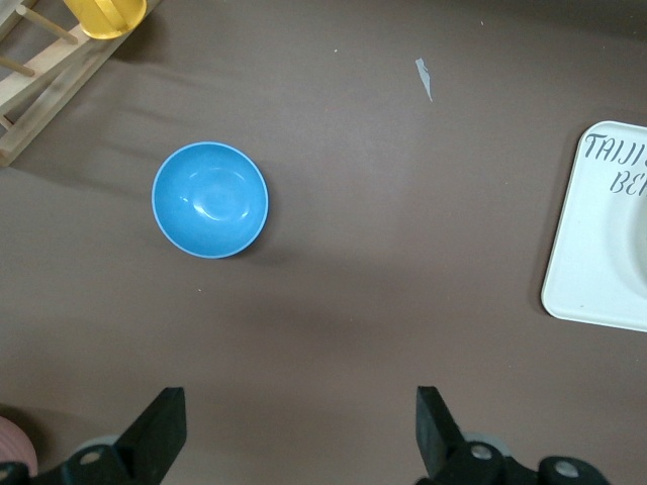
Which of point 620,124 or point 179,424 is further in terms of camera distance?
point 620,124

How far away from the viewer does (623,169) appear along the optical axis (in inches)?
20.15

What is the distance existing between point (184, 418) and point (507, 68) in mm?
532

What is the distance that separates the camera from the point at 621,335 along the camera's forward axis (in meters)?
0.546

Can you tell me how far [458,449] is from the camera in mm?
108

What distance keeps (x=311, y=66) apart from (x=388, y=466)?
1.846 feet

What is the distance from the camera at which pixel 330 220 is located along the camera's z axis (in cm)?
51.5

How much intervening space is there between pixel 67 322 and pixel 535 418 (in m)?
0.671

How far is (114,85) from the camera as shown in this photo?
48.4 centimetres

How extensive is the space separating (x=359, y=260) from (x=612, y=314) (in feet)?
1.188

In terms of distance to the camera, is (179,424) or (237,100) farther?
(237,100)

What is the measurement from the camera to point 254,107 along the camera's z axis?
492 mm

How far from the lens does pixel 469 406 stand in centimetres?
55.7

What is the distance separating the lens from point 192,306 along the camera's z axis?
528 millimetres

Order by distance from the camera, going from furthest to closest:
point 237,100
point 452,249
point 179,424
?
point 452,249
point 237,100
point 179,424

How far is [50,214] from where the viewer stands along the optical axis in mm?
506

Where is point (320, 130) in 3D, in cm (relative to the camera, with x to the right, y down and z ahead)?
(-0.8, -14.8, 49.8)

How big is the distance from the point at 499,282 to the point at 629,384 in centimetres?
24.9

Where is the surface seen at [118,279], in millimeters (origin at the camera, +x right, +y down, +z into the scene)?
(-278, 43, 520)

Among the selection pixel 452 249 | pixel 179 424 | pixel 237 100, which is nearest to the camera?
pixel 179 424

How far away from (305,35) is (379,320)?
0.379 meters

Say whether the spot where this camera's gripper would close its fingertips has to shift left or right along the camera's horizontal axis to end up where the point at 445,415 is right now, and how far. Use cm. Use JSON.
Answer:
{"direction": "right", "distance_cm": 4.8}

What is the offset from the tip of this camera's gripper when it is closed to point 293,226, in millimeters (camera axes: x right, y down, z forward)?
(-33, -89, 351)

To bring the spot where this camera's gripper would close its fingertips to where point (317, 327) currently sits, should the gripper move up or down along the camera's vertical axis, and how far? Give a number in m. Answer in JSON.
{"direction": "down", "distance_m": 0.048}

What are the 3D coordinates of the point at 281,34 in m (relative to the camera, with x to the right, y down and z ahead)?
(-0.056, -0.262, 0.480)

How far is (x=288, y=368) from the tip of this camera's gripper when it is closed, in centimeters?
39.6

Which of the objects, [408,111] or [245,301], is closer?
[408,111]
